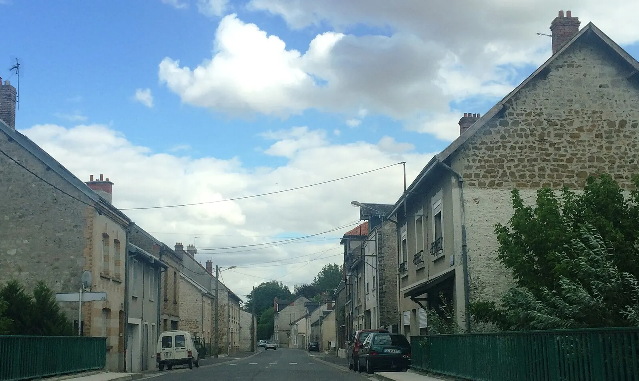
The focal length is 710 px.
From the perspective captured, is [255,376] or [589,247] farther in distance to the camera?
[255,376]

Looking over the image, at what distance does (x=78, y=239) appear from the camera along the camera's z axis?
80.8 ft

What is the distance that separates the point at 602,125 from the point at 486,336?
9610 mm

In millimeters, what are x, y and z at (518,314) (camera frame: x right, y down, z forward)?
(4213, 2628, 15112)

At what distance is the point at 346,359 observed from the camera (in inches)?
1837

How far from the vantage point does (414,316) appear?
27.6 m

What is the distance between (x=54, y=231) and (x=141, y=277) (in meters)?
8.61

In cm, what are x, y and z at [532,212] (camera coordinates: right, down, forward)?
(507, 53, 1700)

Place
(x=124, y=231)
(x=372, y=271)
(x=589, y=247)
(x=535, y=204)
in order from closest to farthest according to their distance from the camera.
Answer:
1. (x=589, y=247)
2. (x=535, y=204)
3. (x=124, y=231)
4. (x=372, y=271)

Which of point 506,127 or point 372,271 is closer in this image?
point 506,127

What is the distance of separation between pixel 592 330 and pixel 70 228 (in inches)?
769

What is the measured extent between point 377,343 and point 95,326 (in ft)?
32.3

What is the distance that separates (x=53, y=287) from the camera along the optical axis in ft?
80.2

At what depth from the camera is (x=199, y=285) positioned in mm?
60334

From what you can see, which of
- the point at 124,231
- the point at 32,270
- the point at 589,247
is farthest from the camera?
the point at 124,231

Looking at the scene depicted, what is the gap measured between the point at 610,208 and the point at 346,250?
3938 cm

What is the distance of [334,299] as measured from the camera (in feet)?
240

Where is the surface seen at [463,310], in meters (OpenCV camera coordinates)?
(4.04, 3.35, 19.93)

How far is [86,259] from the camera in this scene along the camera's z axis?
24424mm

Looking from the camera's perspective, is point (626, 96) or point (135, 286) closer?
point (626, 96)

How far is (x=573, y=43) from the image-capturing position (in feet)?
68.5

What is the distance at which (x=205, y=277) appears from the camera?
7029cm

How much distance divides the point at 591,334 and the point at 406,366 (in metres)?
14.4
